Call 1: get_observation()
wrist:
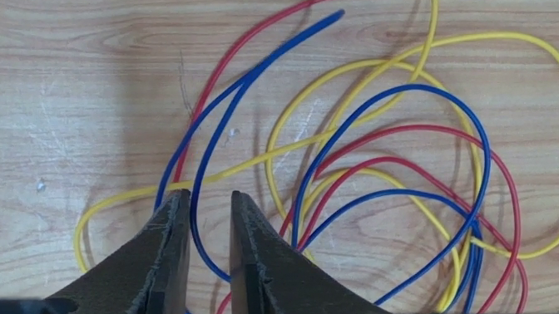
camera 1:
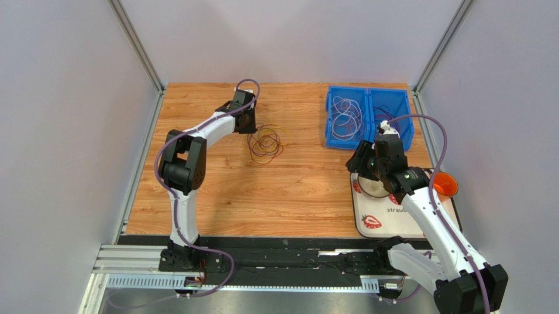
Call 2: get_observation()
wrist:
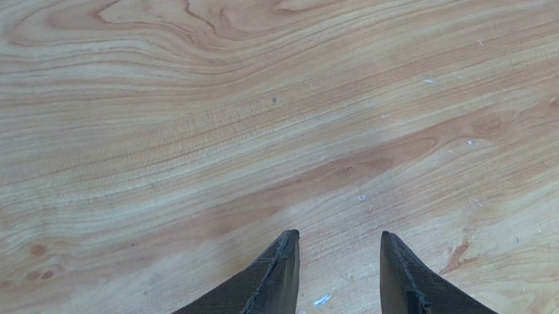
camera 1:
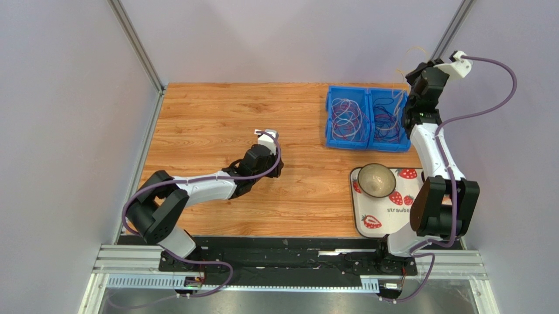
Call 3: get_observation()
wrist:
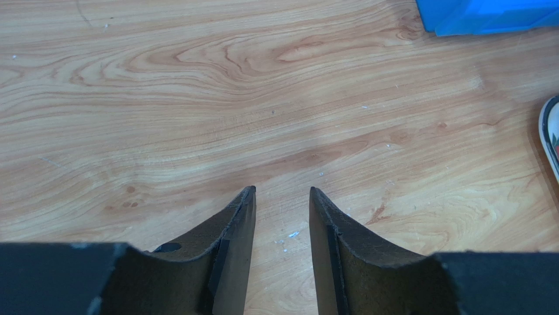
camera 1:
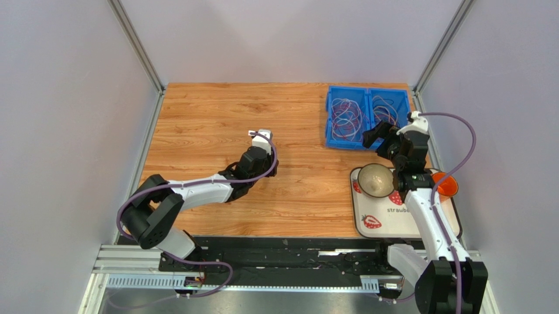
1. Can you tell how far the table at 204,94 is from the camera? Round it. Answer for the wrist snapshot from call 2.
~22 cm.
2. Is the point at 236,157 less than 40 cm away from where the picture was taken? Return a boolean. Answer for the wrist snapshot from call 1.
True
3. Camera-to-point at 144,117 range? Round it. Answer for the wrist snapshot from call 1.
~17 cm.
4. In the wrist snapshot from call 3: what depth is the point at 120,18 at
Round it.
~23 cm.
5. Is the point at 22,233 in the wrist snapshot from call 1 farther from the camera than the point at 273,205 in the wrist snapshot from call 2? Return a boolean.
False
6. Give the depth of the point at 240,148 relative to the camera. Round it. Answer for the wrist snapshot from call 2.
~22 cm.
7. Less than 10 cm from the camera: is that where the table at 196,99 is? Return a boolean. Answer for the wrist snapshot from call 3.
False
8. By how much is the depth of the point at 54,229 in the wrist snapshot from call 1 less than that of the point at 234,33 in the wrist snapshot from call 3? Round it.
7 cm.
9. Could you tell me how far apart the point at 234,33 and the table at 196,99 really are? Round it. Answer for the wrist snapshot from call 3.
~7 cm.
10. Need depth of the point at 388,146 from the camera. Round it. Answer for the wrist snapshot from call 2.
~23 cm.
